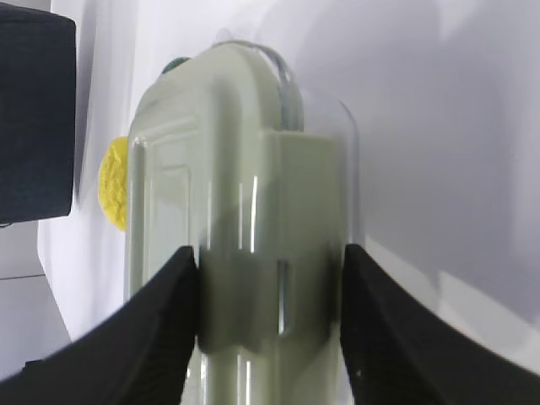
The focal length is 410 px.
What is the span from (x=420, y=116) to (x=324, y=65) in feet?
0.171

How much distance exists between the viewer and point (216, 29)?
24.3 centimetres

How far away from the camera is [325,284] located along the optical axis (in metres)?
0.105

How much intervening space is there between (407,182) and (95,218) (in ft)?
1.326

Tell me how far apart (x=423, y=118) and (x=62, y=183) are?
1.374 feet

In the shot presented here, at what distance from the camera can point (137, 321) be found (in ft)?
0.260

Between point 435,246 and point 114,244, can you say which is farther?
point 114,244

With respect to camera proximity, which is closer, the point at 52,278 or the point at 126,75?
the point at 126,75

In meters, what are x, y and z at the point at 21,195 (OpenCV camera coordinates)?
(-0.254, 0.008, 0.423)

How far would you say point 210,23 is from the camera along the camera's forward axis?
24.8cm

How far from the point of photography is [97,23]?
451mm

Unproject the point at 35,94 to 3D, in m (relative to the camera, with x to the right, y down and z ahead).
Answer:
(-0.225, -0.089, 0.397)

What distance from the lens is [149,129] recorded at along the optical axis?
6.14 inches

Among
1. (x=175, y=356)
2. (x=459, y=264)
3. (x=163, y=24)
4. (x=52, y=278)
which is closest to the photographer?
(x=175, y=356)

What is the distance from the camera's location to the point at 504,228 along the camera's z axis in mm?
113

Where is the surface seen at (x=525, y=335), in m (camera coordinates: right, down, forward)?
(0.065, 0.038, 0.108)

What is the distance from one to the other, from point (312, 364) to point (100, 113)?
41.2cm

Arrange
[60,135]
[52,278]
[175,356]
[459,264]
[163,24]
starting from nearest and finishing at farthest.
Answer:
[175,356] → [459,264] → [163,24] → [60,135] → [52,278]

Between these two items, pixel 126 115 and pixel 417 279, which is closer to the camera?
pixel 417 279

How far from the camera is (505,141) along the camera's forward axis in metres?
0.112

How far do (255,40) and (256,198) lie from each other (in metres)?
0.136

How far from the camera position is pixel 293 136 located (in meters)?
0.099

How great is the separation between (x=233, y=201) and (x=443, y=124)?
0.230ft
